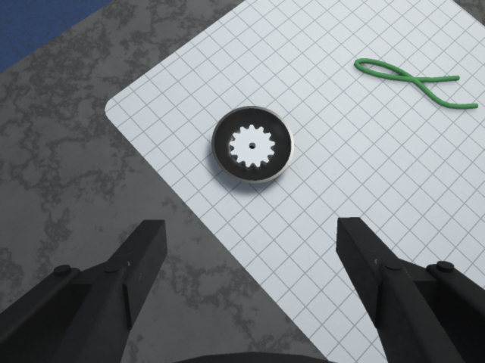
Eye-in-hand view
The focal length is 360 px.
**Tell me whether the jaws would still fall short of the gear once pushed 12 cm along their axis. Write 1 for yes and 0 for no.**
1

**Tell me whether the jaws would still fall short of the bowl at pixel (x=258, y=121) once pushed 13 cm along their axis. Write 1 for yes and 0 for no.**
1

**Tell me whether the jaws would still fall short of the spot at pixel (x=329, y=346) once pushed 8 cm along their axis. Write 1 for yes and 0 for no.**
1

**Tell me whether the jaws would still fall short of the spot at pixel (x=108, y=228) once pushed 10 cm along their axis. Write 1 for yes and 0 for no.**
1

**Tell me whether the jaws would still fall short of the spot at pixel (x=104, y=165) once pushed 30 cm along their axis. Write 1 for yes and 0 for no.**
0

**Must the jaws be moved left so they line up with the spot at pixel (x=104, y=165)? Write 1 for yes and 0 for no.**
1

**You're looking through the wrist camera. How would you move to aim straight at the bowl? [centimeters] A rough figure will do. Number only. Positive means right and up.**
[1, 2]

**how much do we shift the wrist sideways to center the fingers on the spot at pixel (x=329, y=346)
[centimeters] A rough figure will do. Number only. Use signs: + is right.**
8

